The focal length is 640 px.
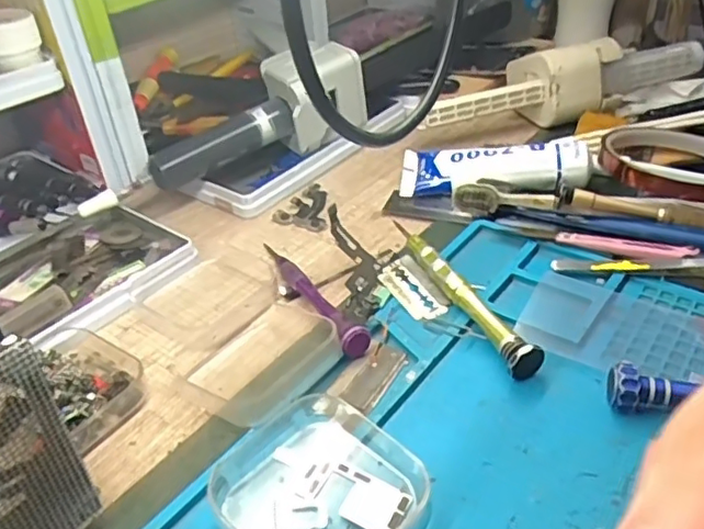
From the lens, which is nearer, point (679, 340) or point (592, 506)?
point (592, 506)

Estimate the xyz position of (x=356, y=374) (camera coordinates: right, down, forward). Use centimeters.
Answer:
(0.2, 4.8, 28.0)

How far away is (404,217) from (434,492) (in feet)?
0.641

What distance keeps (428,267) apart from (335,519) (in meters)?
0.141

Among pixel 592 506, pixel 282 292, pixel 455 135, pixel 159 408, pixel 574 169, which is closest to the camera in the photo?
pixel 592 506

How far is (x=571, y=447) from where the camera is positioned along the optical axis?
0.244 metres

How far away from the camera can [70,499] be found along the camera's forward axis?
21.8 cm

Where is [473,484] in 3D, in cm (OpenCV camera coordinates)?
(4.4, 8.1, 23.4)

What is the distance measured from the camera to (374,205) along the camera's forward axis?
0.403 meters

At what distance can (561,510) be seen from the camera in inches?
8.80

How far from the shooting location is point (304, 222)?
39.3cm

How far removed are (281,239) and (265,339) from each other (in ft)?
0.292

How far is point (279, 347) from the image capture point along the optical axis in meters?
0.310

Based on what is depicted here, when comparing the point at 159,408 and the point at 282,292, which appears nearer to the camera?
the point at 159,408

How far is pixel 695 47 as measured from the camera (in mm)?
468

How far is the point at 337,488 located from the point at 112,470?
0.094 m

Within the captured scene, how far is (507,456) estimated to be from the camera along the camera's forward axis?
24.3 cm

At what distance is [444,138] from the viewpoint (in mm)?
454

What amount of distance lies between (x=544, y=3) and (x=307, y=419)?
468 mm

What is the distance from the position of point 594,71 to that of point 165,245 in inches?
12.43

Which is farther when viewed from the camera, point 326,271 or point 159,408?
point 326,271

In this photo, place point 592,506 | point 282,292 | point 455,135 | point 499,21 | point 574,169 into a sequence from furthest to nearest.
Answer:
point 499,21 > point 455,135 > point 574,169 > point 282,292 > point 592,506

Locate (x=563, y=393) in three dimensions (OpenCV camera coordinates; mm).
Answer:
(88, 54, 266)
